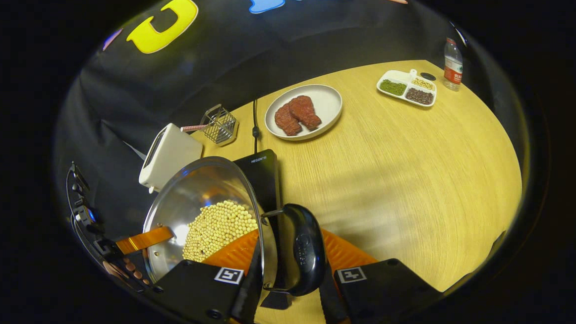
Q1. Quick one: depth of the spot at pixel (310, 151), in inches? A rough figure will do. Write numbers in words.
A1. Thirteen inches.

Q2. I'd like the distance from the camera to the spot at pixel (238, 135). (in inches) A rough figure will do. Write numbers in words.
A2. Eighteen inches.

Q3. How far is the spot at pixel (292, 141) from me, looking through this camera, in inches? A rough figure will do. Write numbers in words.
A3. Fourteen inches.

